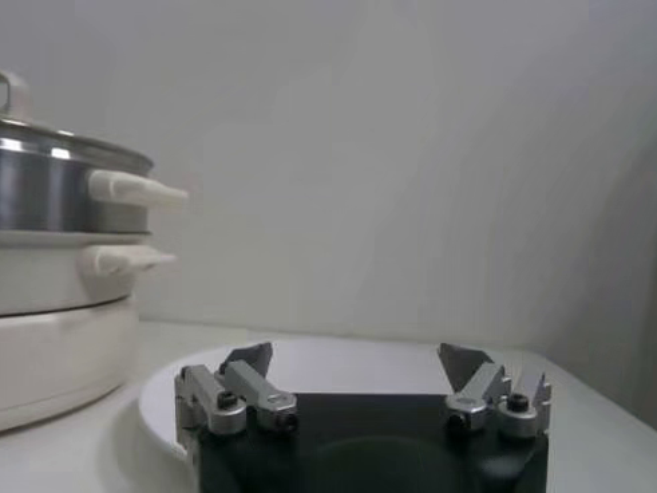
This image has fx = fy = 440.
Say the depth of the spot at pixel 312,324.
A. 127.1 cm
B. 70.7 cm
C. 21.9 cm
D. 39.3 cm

B

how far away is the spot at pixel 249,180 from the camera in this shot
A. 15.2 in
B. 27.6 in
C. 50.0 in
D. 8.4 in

B

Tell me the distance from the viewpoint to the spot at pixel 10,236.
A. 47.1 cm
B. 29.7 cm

B

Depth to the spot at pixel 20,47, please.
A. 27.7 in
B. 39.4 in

A

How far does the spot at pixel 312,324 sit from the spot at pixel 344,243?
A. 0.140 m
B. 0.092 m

A

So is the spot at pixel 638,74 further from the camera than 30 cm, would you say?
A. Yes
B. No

A

